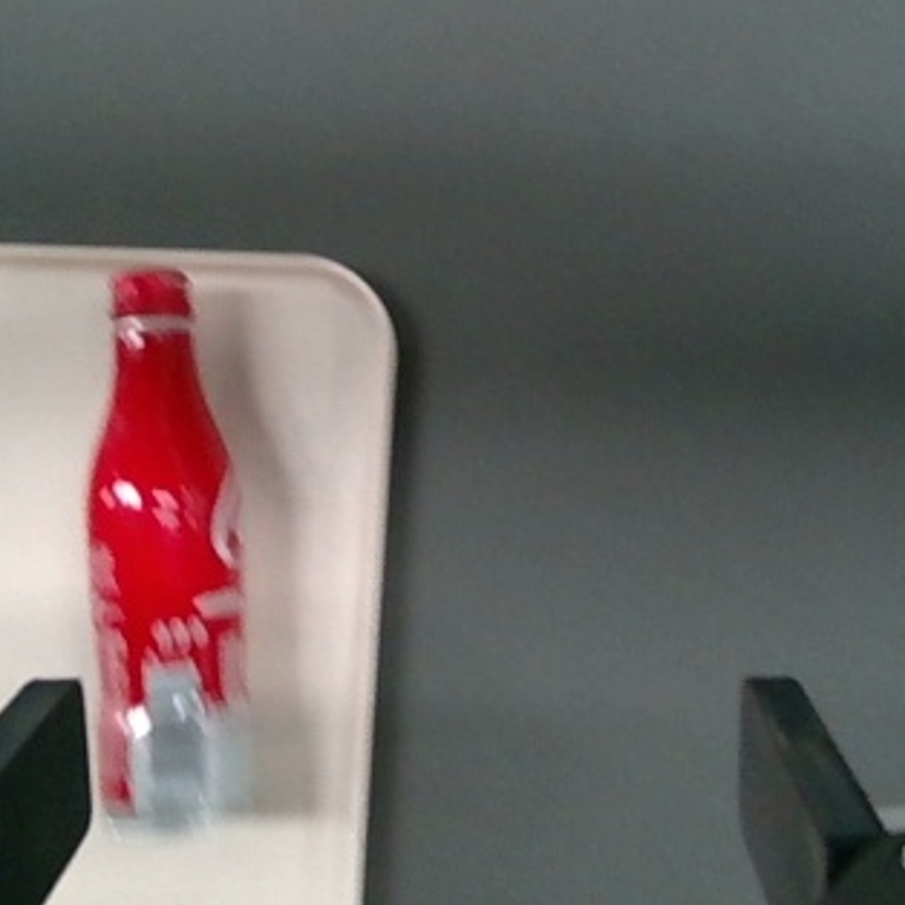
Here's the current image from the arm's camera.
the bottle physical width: 5.0 cm
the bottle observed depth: 37.7 cm
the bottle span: 18.8 cm
